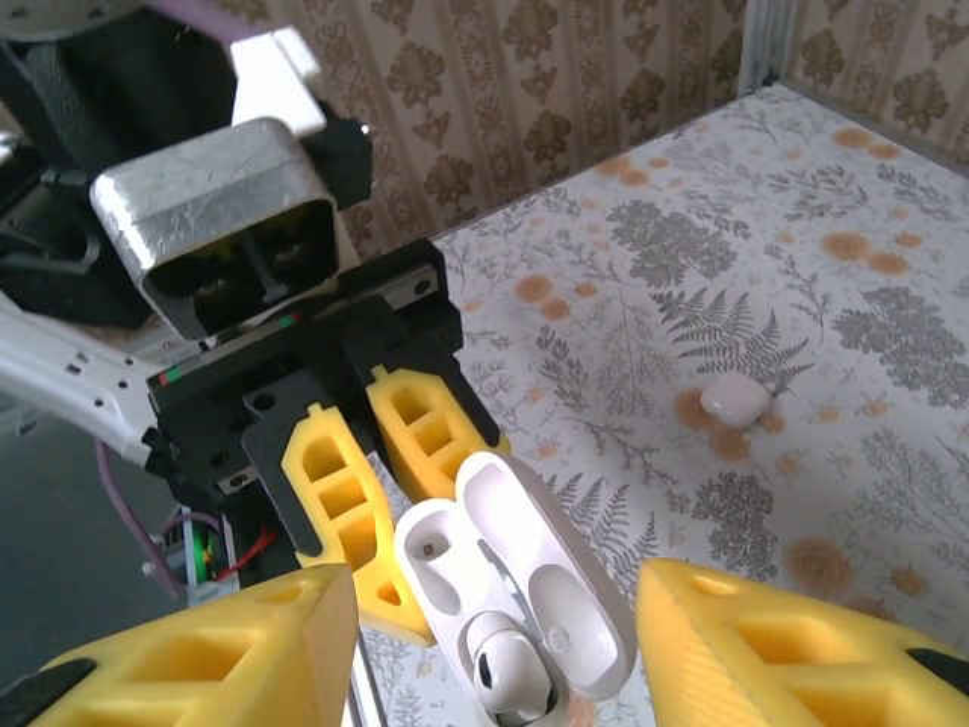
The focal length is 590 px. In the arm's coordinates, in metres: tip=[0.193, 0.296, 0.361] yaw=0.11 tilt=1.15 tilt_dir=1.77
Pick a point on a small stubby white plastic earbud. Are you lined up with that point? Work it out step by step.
Small stubby white plastic earbud: at (512, 682)
Going straight down, the gripper lands at: (535, 657)
Error right in the picture ≈ -0.005 m
Error up in the picture ≈ -0.006 m
Picture right, in the arm's axes = (cos(yaw), sin(yaw)) = (cos(0.11), sin(0.11)) = (0.994, 0.110)
Picture up, in the arm's axes = (-sin(yaw), cos(yaw)) = (-0.110, 0.994)
Move = error right * picture right + error up * picture up = -0.005 * (0.994, 0.110) + (-0.006) * (-0.110, 0.994) = (-0.004, -0.007) m
New position = tip + move = (0.193, 0.296) + (-0.004, -0.007) = (0.189, 0.289) m
Length of the move = sqrt((-0.004)^2 + (-0.007)^2) = 0.008 m
Lined up (within 0.02 m)? 0.008 < 0.02, so yes
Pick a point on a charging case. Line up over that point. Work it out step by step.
Charging case: at (506, 529)
Going straight down, the gripper lands at: (535, 657)
Error right in the picture ≈ -0.004 m
Error up in the picture ≈ 0.027 m
Picture right, in the arm's axes = (cos(yaw), sin(yaw)) = (cos(0.11), sin(0.11)) = (0.994, 0.110)
Picture up, in the arm's axes = (-sin(yaw), cos(yaw)) = (-0.110, 0.994)
Move = error right * picture right + error up * picture up = -0.004 * (0.994, 0.110) + 0.027 * (-0.110, 0.994) = (-0.007, 0.026) m
New position = tip + move = (0.193, 0.296) + (-0.007, 0.026) = (0.186, 0.322) m
Length of the move = sqrt((-0.007)^2 + 0.026^2) = 0.027 m
Lined up to begin with (within 0.02 m)? 0.027 >= 0.02, so no
